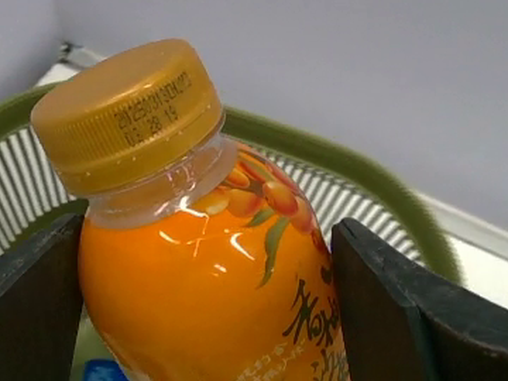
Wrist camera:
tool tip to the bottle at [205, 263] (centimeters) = 3.5
